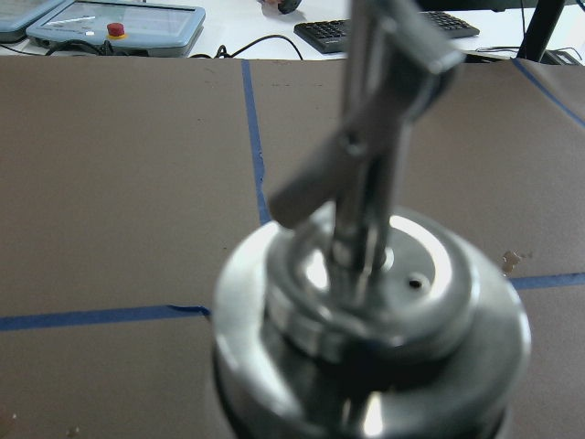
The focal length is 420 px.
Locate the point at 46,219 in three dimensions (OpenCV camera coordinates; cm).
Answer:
(-18.7, 0.1, 31.9)

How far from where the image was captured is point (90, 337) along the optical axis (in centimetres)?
25.0

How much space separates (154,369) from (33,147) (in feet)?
0.86

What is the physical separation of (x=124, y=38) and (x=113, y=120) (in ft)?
1.37

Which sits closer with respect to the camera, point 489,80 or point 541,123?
point 541,123

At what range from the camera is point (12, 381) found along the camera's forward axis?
227mm

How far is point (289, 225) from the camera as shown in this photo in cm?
14.4

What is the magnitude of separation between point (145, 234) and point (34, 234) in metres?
0.08

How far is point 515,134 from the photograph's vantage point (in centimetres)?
47.7

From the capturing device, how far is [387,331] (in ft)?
0.42

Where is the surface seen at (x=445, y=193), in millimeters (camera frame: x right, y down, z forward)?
(138, -22, 385)

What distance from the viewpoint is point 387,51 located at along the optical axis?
10.2 cm

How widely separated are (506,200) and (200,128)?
0.993 ft

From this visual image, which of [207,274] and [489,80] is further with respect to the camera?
[489,80]

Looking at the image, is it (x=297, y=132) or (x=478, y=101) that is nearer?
(x=297, y=132)

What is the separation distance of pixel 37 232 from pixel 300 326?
25.8 cm

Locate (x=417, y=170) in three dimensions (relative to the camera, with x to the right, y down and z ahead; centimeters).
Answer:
(11.9, -4.6, 40.9)

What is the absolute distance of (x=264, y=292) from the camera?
0.15 metres

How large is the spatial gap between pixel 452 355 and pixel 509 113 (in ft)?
1.53

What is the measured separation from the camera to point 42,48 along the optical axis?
77.5 cm

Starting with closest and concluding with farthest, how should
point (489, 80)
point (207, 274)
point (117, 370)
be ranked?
1. point (117, 370)
2. point (207, 274)
3. point (489, 80)

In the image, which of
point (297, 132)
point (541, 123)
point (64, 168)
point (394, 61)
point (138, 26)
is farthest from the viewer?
point (138, 26)

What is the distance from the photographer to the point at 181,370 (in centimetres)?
24.0
